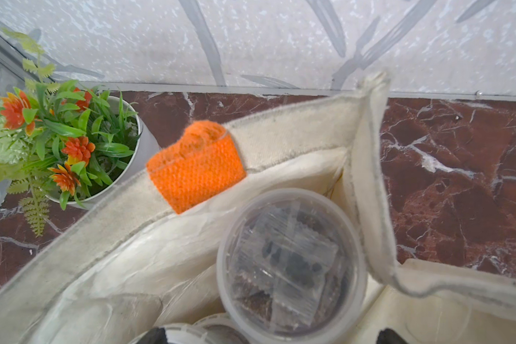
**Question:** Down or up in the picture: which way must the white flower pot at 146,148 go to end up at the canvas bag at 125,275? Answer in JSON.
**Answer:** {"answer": "down"}

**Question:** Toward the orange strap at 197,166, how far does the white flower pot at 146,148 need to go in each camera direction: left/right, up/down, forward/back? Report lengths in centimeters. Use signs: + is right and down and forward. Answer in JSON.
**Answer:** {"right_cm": 11.1, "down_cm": 4.2, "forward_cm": -18.0}

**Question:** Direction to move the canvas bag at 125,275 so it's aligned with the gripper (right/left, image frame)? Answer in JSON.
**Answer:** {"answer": "right"}

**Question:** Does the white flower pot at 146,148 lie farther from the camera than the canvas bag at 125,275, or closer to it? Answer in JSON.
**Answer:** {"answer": "farther"}

